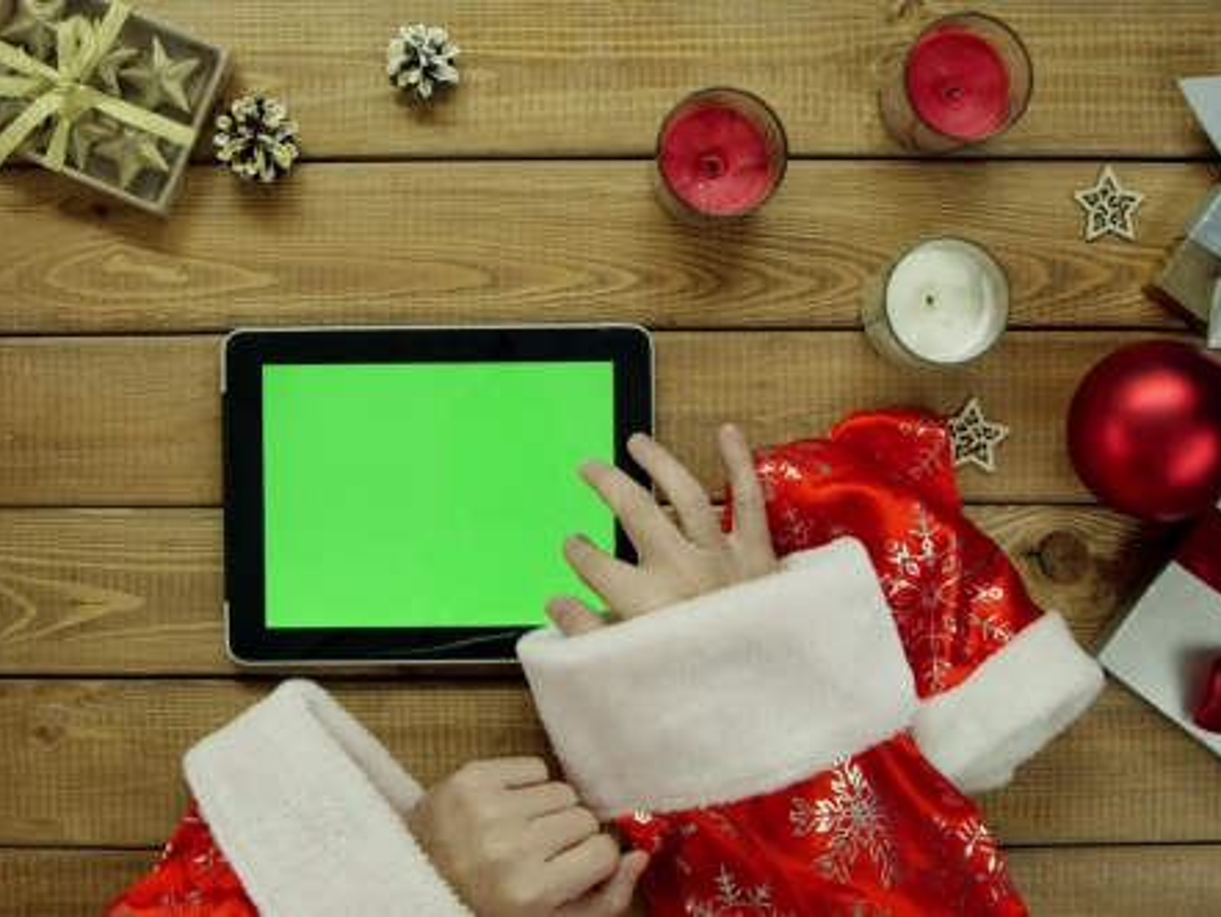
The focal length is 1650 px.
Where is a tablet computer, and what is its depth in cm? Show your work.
Location: (415, 481)
Endpoints: (227, 564), (653, 377)
Size in pixels = √((653 − 227)² + (564 − 377)²) = 465 px
Physical size ≈ 26.5 cm
Distance = focal length × physical size ÷ size in pixels = 1650 × 26.5 ÷ 465 = 94.0 cm
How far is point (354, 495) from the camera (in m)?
0.942
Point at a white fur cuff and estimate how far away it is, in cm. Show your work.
Location: (725, 689)
Endpoints: (551, 738), (896, 639)
Size in pixels = √((896 − 551)² + (738 − 639)²) = 359 px
Physical size ≈ 18.0 cm
Distance = focal length × physical size ÷ size in pixels = 1650 × 18.0 ÷ 359 = 82.7 cm
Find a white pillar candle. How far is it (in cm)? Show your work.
Location: (937, 305)
Endpoints: (866, 327), (1006, 283)
Size in pixels = √((1006 − 866)² + (327 − 283)²) = 147 px
Physical size ≈ 8.3 cm
Distance = focal length × physical size ÷ size in pixels = 1650 × 8.3 ÷ 147 = 93.2 cm
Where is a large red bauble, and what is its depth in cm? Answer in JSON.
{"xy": [1161, 429], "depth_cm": 88.3}
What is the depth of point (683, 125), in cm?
93.3
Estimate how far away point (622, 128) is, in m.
0.967
